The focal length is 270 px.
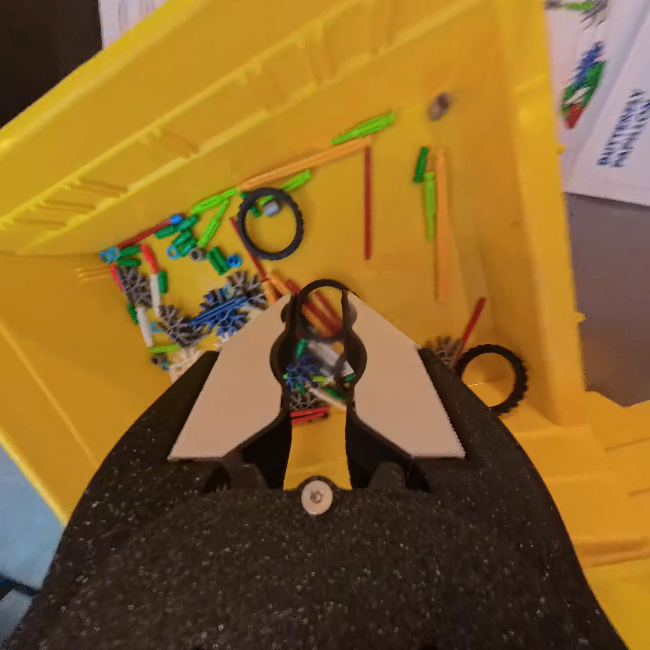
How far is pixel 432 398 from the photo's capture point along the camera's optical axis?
7.8 cm

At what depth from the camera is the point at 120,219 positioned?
0.169 metres

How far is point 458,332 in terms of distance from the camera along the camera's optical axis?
18.7 cm

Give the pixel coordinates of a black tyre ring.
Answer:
[322, 311]

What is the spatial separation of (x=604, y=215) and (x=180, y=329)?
0.282m

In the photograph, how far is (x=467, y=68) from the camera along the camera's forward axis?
0.421ft

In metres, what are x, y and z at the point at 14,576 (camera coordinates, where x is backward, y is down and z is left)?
(-1.903, 1.757, 2.170)

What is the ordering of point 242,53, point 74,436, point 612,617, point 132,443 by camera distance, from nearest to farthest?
point 132,443, point 242,53, point 74,436, point 612,617

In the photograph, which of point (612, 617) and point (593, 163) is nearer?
point (593, 163)

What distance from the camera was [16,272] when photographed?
16.3 centimetres

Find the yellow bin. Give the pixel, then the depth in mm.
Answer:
(510, 176), 121 mm

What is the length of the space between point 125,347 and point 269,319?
17.0cm

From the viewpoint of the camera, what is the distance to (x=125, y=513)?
0.174 feet

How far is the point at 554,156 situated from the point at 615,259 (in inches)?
3.81

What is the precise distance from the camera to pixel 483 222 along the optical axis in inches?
6.17

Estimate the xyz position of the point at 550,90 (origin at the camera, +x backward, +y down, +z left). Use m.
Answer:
(-0.103, -0.089, -0.085)

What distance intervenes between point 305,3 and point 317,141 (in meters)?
0.078

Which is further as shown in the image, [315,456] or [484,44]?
[315,456]

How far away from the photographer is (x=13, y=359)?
0.505 ft
